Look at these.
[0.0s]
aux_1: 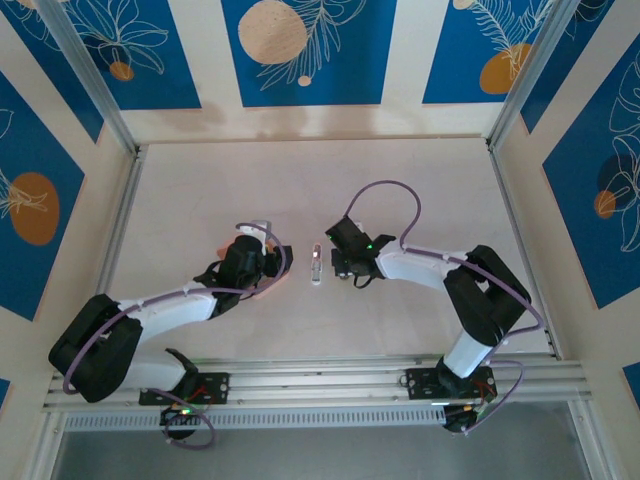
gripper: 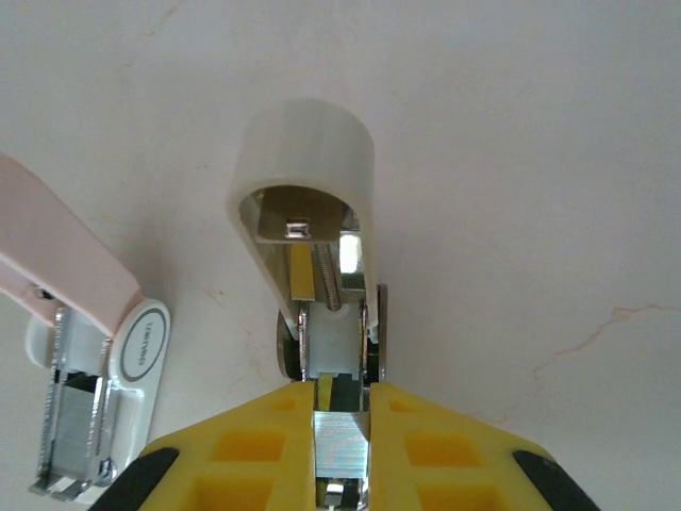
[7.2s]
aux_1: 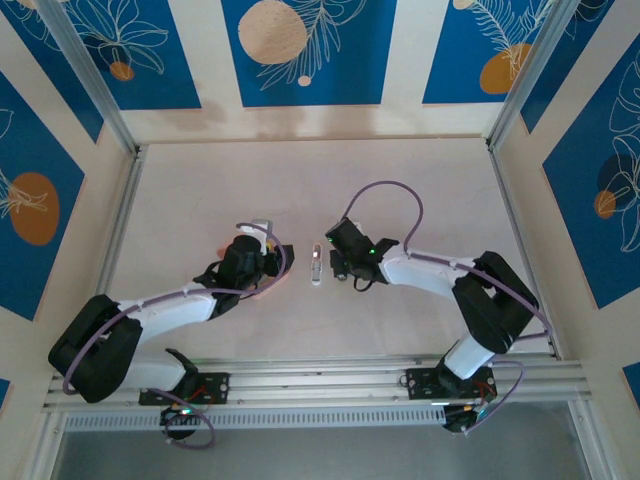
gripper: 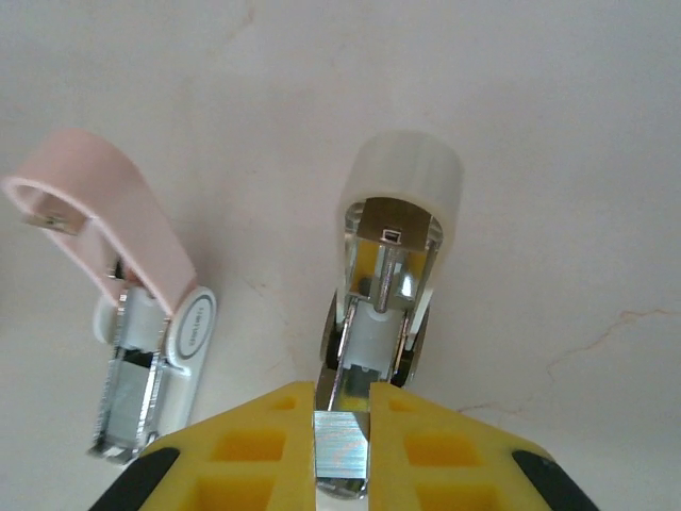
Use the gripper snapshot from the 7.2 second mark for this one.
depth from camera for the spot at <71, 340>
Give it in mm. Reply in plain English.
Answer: 151 millimeters or so.
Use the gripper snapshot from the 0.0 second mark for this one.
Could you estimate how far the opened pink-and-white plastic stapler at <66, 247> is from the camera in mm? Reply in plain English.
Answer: Approximately 85 millimeters.
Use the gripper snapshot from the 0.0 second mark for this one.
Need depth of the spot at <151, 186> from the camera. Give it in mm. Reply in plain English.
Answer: Looks like 133 millimeters.
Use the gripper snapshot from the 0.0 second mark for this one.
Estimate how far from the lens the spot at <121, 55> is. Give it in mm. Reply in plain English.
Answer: 136 millimeters from the camera.
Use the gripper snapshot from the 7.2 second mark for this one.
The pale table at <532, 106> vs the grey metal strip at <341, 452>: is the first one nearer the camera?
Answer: nope
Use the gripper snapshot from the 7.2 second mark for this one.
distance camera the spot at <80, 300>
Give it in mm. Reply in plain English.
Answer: Roughly 152 millimeters.
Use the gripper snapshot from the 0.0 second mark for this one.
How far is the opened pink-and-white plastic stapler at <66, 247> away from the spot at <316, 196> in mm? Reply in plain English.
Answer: Around 57 millimeters, point to point.
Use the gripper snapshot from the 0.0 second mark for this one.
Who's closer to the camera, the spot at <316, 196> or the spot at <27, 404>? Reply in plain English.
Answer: The spot at <316, 196>.
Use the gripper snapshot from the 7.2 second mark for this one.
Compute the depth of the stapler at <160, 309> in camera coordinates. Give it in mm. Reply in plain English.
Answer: About 125 millimeters from the camera.
